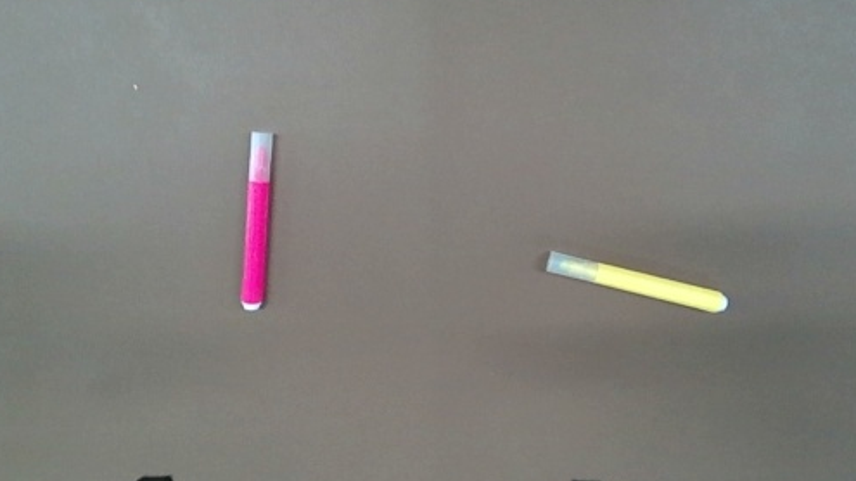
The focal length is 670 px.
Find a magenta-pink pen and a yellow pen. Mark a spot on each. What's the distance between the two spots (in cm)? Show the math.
Magenta-pink pen: at (256, 232), depth ≈ 49.2 cm
Yellow pen: at (640, 284), depth ≈ 48.5 cm
Difference across the image ≈ 28.2 cm
Depth difference = 49.2 - 48.5 = 0.7 cm
Distance = sqrt(difference across the image^2 + depth difference^2) = sqrt(28.2^2 + 0.7^2) = 28.2 cm
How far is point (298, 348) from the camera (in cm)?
51.8
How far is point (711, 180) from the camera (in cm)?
47.4
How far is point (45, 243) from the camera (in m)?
0.514
